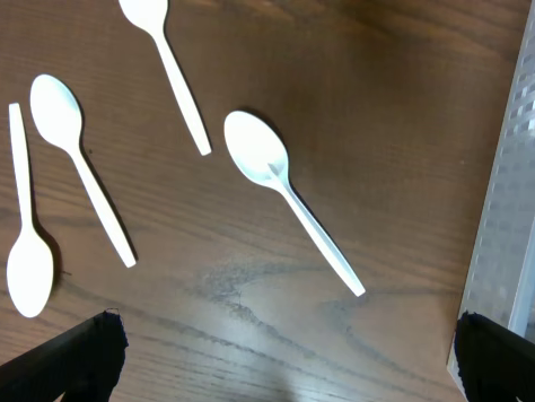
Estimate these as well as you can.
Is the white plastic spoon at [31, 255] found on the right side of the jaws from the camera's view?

No

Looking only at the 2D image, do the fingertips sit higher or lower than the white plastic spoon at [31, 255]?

Lower

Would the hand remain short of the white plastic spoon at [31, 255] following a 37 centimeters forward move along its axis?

No

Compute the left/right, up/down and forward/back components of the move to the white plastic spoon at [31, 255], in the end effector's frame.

Left 20.0 centimeters, down 9.0 centimeters, forward 16.6 centimeters

